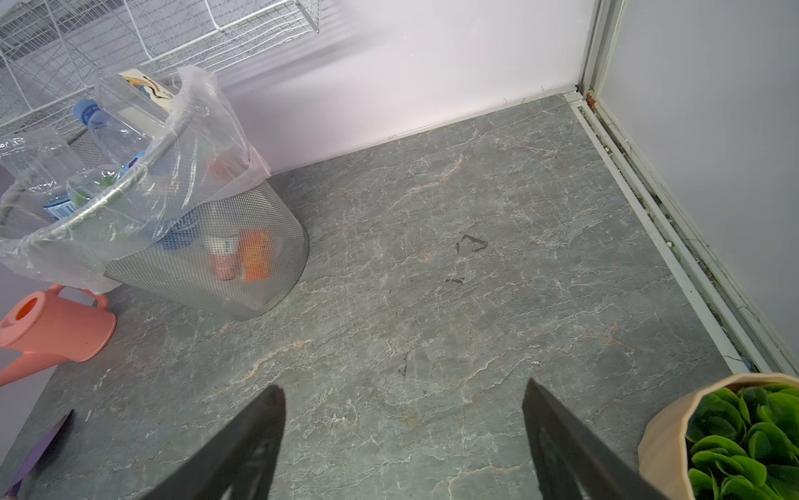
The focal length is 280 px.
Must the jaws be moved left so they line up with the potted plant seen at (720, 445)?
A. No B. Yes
A.
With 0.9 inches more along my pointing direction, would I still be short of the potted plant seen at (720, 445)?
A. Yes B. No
A.
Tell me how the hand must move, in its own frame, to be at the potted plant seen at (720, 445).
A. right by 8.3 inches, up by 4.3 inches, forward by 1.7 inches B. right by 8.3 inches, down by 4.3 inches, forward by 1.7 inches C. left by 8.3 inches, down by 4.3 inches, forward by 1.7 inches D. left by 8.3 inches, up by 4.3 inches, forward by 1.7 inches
B.
